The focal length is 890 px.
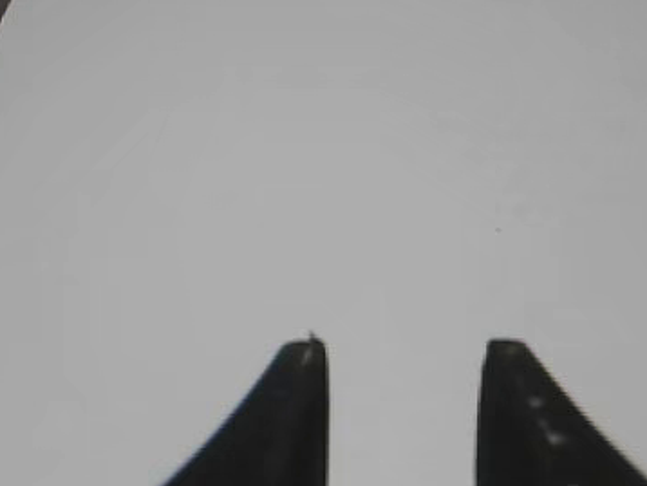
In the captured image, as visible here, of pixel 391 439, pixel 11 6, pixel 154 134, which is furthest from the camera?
pixel 11 6

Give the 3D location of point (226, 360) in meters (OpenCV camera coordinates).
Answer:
(-0.041, 0.050, 0.392)

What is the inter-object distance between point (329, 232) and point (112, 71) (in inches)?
7.29

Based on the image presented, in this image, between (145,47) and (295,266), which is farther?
(145,47)

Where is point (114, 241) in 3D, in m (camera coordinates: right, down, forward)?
(-0.101, -0.001, 0.442)

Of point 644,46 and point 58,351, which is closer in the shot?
point 58,351

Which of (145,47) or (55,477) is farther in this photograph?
(145,47)

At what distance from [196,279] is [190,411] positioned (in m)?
0.067

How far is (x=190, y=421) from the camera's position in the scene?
14.85 inches

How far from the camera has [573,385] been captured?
14.02 inches

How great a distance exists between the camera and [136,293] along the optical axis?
0.421 metres

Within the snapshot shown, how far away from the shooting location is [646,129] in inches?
17.35

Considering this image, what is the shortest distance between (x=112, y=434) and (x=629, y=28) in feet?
1.139

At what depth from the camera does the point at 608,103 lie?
45.5cm

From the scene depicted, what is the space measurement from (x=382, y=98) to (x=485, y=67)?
0.061 meters

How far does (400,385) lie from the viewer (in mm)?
372

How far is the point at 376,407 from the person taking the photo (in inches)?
14.47

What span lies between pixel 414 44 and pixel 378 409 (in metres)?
0.232

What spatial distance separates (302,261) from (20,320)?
0.130 m

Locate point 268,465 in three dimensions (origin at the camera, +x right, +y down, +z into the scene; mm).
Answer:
(-5, 21, 87)

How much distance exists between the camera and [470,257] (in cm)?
40.6

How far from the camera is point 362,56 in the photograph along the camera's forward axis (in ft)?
1.662

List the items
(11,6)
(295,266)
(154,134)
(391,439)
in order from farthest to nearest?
1. (11,6)
2. (154,134)
3. (295,266)
4. (391,439)
